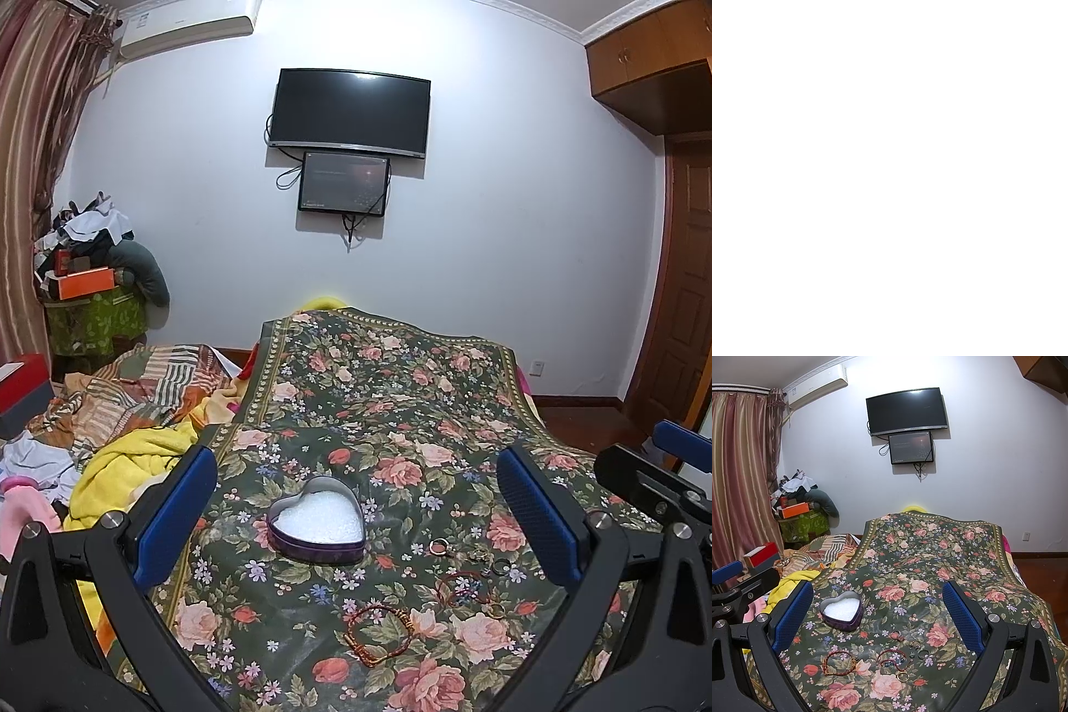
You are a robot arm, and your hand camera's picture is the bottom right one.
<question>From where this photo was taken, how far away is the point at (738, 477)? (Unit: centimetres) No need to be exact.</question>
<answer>Approximately 119 centimetres</answer>
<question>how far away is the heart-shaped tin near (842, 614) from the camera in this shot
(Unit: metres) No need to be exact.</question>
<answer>Approximately 0.32 metres</answer>
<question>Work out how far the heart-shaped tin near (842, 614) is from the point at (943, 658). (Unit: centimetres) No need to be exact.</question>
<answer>Approximately 23 centimetres</answer>
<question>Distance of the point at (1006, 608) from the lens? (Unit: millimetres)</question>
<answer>Approximately 269 millimetres</answer>
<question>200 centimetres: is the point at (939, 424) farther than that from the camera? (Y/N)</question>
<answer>N</answer>
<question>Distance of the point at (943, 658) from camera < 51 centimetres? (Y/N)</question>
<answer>Y</answer>
